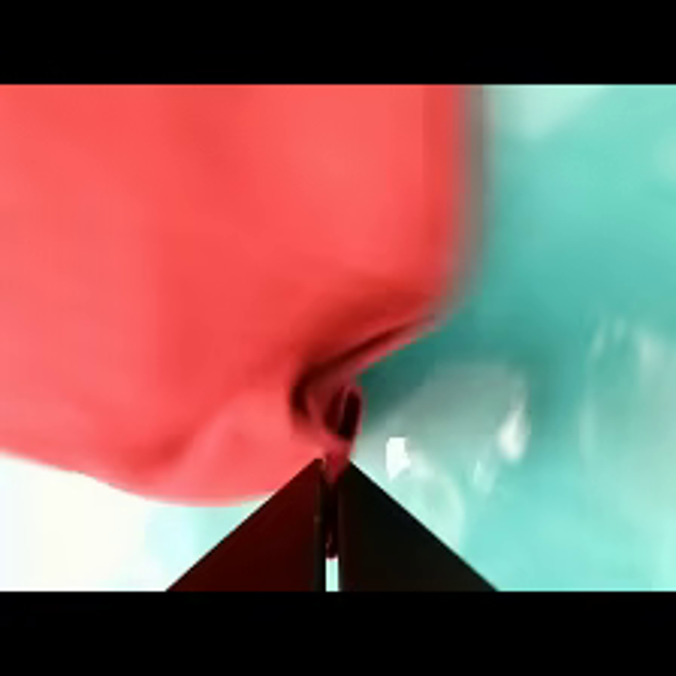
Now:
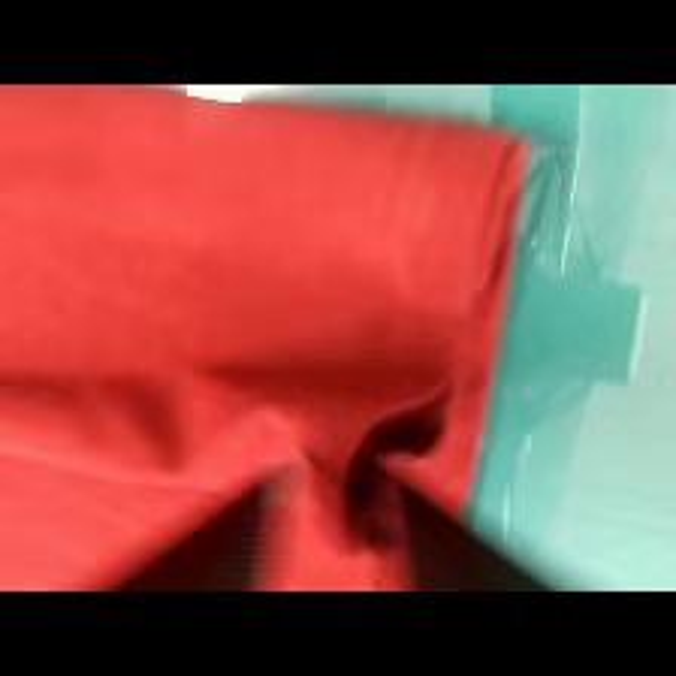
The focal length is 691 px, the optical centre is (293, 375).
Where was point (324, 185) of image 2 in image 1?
out of view
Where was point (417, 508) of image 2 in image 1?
on the gripper
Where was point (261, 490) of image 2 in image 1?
on the gripper
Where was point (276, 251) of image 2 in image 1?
out of view
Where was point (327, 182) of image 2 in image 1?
out of view
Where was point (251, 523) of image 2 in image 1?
on the gripper
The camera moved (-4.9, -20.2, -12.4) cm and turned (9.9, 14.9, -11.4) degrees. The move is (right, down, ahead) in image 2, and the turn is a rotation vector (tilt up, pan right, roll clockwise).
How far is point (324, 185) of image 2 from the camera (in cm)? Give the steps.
Match in image 1: out of view, so can't triangulate
Estimated depth ~ 18.0 cm
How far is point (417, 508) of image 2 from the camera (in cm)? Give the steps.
Match in image 1: it moves with the camera, so can't triangulate
Estimated depth ~ 14.5 cm
